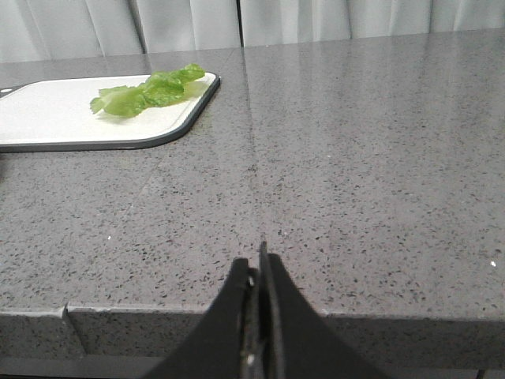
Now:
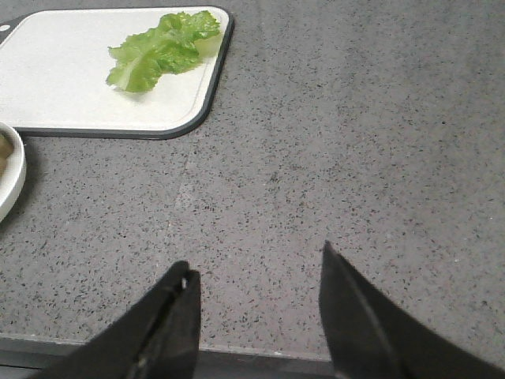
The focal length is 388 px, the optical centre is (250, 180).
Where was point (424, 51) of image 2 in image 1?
[397, 88]
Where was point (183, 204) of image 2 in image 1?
[150, 191]
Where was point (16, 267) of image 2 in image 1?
out of view
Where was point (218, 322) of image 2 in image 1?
[173, 282]
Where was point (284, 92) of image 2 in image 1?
[264, 116]
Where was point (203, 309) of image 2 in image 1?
[156, 272]
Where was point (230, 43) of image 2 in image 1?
[216, 92]
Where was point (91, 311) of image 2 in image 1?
[19, 280]
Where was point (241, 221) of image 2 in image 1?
[213, 200]
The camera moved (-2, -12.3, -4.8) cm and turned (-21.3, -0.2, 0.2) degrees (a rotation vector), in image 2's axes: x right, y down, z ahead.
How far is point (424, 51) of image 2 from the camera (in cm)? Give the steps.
In image 1: (397, 88)
Lens distortion: small
With the camera's turn undone = (397, 88) rotated by (21.3, 0.2, -0.2) degrees = (425, -89)
Disparity in y = -89 - 51 = -140 px
Pixels from centre = -89 - 180 = -269 px
Depth = (focal length × move down - pixels from centre × move ahead) / disparity = (388 × (-12.3) - (-269) × (-4.8)) / (-140) = (-4772.4 - 1291.2) / (-140) = -6063.6 / (-140) = 43.3 cm
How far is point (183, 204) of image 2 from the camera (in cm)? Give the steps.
In image 1: (150, 191)
Lens distortion: small
With the camera's turn undone = (150, 191) rotated by (21.3, 0.2, -0.2) degrees = (145, 42)
Disparity in y = 42 - 204 = -162 px
Pixels from centre = 42 - 180 = -138 px
Depth = (focal length × move down - pixels from centre × move ahead) / disparity = (388 × (-12.3) - (-138) × (-4.8)) / (-162) = (-4772.4 - 662.4) / (-162) = -5434.8 / (-162) = 33.5 cm
